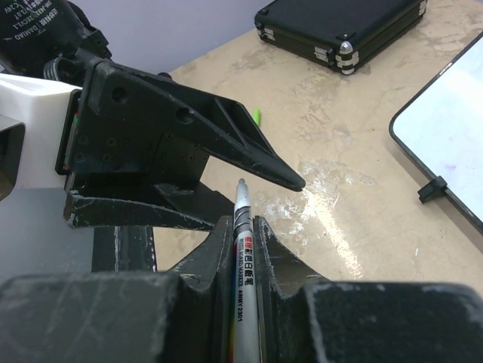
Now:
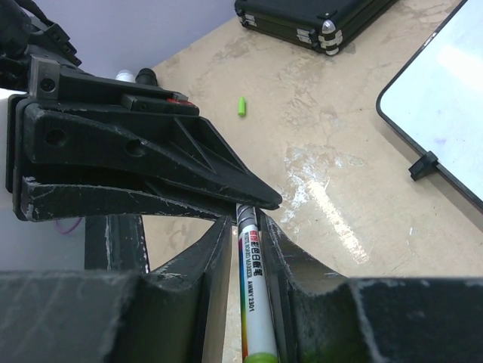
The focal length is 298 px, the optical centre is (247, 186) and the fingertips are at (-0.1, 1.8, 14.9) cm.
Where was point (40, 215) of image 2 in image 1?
[78, 223]
